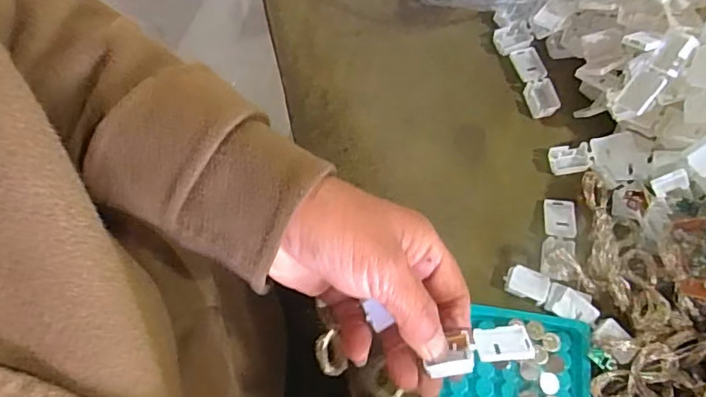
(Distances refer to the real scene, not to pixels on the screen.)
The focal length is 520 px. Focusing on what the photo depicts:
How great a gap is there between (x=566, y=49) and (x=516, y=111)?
0.063 metres

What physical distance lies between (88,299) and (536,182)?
0.951 feet

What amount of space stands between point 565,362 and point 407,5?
0.923ft

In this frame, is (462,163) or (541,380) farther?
(462,163)

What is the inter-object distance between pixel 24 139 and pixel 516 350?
22.9cm

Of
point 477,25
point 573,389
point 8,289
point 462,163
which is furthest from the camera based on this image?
point 477,25

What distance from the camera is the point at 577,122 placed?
37.7 cm

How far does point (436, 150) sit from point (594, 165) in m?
0.107

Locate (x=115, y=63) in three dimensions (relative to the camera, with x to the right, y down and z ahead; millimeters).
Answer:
(-118, -67, 260)

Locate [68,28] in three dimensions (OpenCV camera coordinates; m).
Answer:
(-0.144, -0.086, 0.265)

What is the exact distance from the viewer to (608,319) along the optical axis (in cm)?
32.3

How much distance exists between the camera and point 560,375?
314 mm

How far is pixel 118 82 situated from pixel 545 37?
296 mm

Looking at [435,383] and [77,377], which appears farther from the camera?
[435,383]

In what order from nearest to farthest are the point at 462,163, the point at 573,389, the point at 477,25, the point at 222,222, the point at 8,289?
the point at 8,289, the point at 222,222, the point at 573,389, the point at 462,163, the point at 477,25

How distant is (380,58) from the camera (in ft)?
1.308

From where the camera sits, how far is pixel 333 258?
241 millimetres

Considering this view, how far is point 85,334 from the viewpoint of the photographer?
0.186 metres

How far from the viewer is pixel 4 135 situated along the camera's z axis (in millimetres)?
166

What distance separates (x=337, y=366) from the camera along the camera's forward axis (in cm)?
31.2

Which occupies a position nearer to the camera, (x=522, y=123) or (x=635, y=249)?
(x=635, y=249)

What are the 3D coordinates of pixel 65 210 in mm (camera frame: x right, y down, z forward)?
(-98, 4, 179)

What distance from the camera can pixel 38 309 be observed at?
18.1cm
